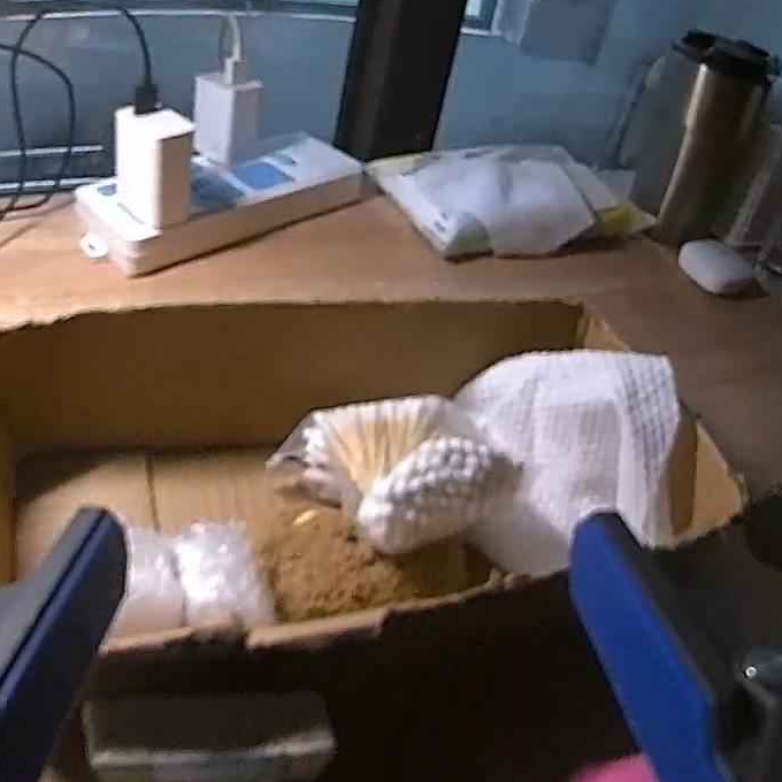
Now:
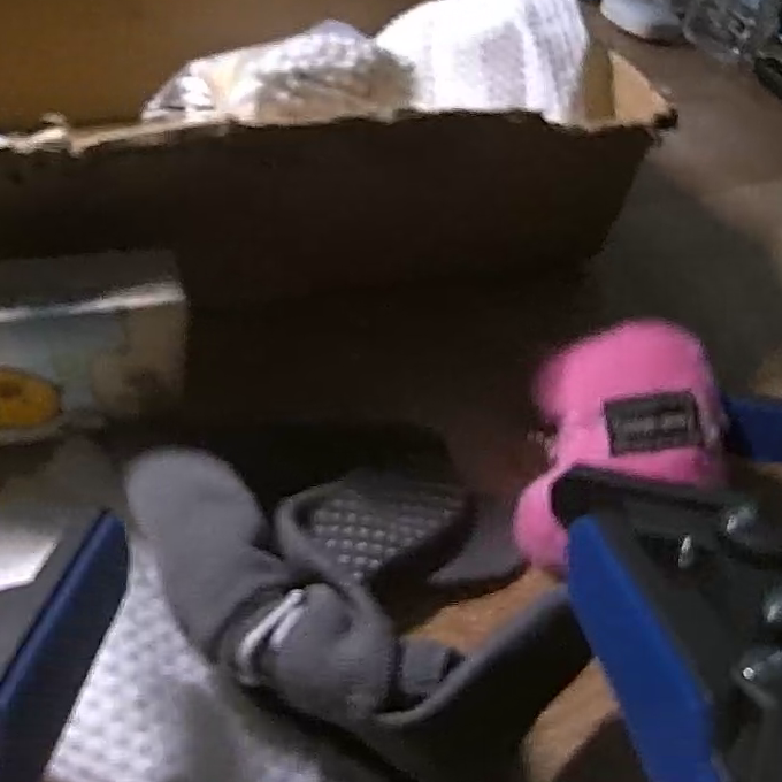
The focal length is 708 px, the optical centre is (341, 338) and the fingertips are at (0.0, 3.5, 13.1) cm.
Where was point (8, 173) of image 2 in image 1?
[191, 652]
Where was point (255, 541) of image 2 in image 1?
out of view
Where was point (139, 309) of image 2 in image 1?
[299, 754]
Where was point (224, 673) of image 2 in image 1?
out of view
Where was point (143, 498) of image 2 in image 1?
out of view
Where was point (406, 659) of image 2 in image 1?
out of view
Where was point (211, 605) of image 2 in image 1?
out of view
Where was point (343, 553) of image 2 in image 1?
out of view
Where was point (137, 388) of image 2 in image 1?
out of view
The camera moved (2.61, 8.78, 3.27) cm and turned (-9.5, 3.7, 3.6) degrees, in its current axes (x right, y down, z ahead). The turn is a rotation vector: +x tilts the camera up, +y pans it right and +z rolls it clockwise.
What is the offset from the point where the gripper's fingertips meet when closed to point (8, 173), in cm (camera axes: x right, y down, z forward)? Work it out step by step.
Same point in image 1: (191, 652)
Lens distortion: too large to triangulate
Estimated depth ≈ 13.5 cm
Right of the camera ≈ -7.1 cm
Down from the camera ≈ -3.5 cm
From the fingertips = (right, down, depth) − fingertips = (-7.1, -3.5, 13.5) − (0.0, 3.5, 13.1) = (-7.1, -7.0, 0.4) cm
Between the fingers? no
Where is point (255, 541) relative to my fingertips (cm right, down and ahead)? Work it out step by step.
Same point in image 1: out of view, so can't triangulate
Estimated depth ≈ 13.1 cm
Right of the camera = (x − centre x) × depth ÷ focal length = (255 − 341) × 13.1 ÷ 708 = -1.6 cm
Down from the camera = (y − centre y) × depth ÷ focal length = (541 − 338) × 13.1 ÷ 708 = 3.8 cm
From the fingertips = (right, down, depth) − fingertips = (-1.6, 3.8, 13.1) − (0.0, 3.5, 13.1) = (-1.6, 0.3, 0.0) cm
Between the fingers? yes
